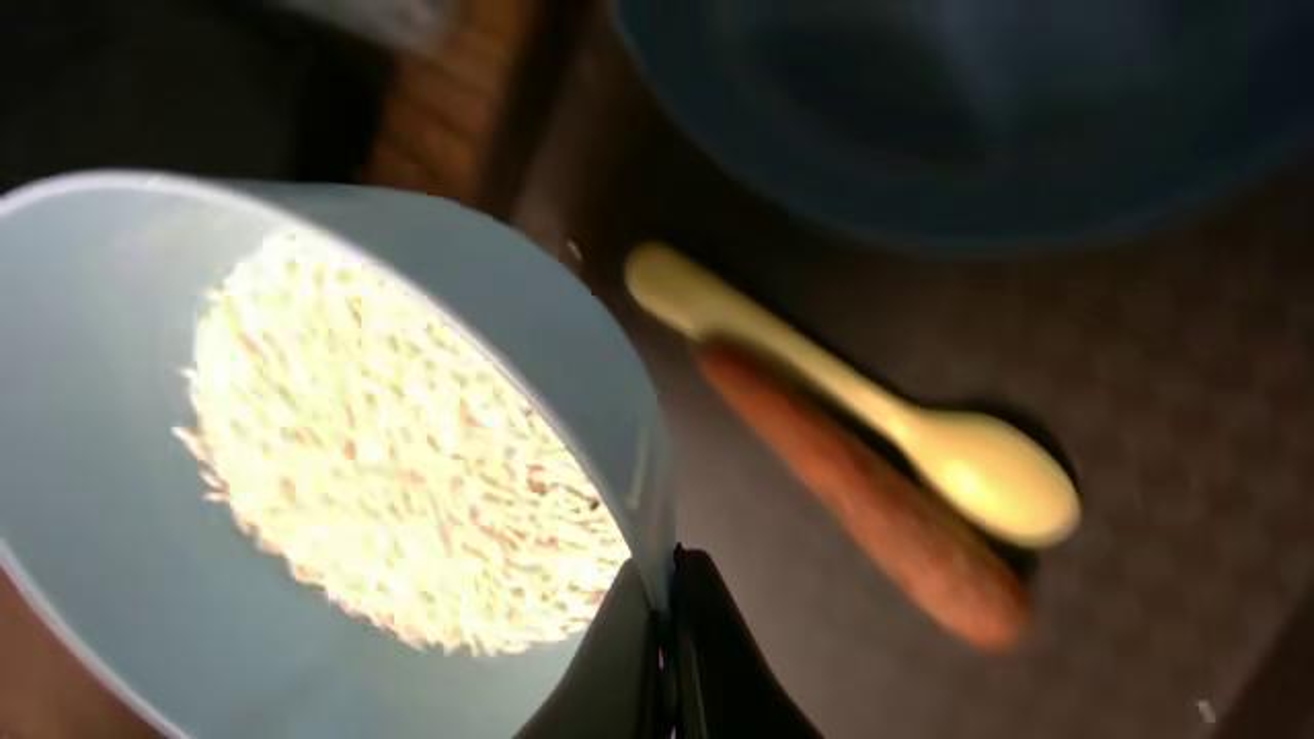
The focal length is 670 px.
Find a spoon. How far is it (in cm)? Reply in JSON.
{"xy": [988, 469], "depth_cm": 20.6}
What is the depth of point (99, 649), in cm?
11.9
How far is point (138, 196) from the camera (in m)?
0.092
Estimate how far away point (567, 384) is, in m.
0.090
